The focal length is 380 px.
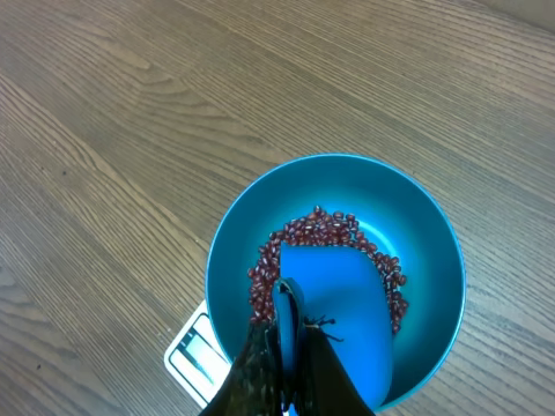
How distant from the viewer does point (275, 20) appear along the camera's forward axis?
437 mm

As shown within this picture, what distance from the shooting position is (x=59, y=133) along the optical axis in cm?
46.9

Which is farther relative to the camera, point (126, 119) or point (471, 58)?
point (126, 119)

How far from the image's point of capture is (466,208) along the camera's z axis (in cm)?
32.6

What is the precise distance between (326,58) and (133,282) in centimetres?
31.2

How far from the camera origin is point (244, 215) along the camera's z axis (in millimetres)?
281

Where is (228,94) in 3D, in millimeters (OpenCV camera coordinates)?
(-55, -128, 424)

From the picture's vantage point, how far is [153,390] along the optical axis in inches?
13.87

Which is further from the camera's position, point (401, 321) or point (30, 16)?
point (30, 16)

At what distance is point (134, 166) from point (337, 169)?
0.257 m

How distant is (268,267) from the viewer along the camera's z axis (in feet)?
0.984

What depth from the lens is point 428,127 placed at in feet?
1.165

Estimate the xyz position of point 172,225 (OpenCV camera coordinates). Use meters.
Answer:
(-0.108, 0.019, 0.395)

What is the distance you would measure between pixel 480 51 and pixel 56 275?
0.501m

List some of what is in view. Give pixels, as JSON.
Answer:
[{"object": "scoop", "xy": [337, 306]}]

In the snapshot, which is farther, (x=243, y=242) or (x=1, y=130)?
(x=1, y=130)

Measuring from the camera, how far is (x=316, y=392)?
0.197 feet

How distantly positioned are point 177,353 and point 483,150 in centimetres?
33.5
